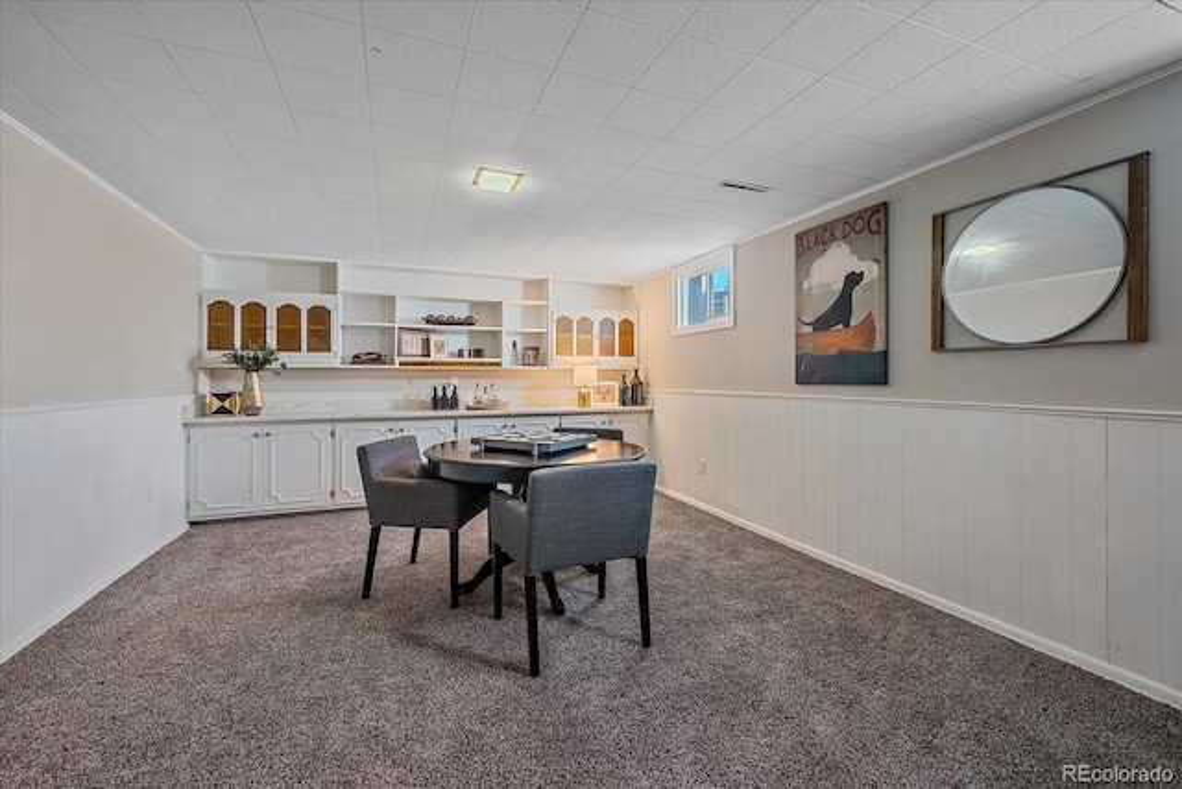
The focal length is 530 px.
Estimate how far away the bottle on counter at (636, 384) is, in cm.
571.9
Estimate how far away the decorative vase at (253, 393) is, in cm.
452.0
